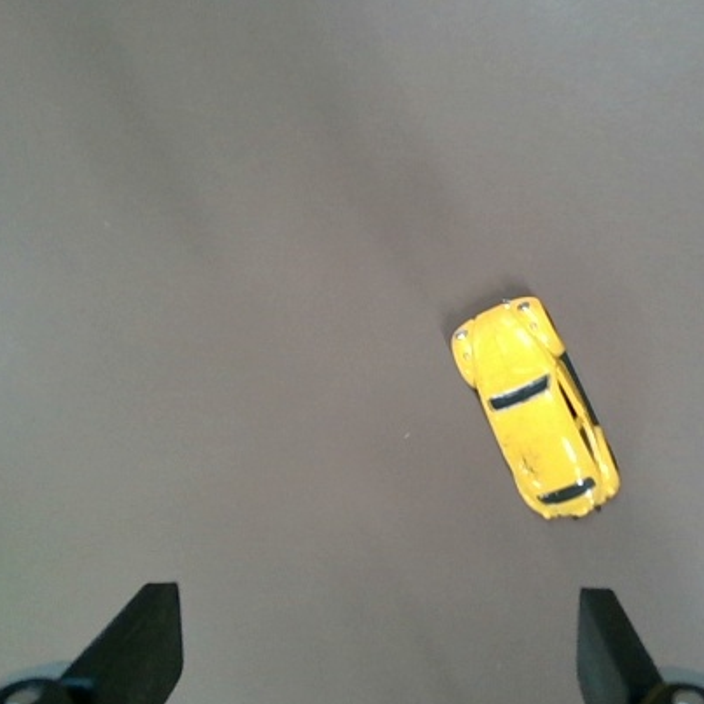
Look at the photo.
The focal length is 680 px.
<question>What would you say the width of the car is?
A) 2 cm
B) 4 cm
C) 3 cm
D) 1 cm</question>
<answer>B</answer>
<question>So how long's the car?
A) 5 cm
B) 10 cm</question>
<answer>B</answer>
